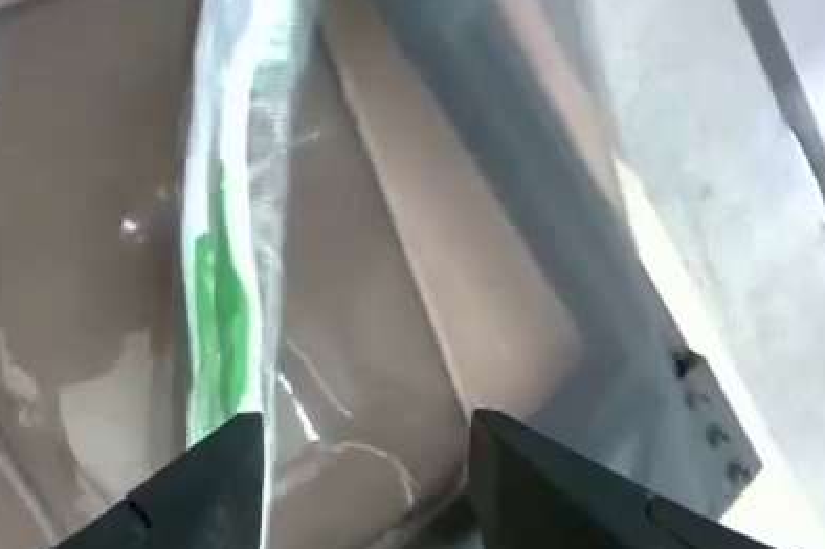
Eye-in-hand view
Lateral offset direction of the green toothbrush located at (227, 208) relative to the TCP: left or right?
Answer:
left
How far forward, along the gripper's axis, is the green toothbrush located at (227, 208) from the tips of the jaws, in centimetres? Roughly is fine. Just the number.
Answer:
7
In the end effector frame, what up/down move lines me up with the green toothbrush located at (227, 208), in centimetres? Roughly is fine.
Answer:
up by 3
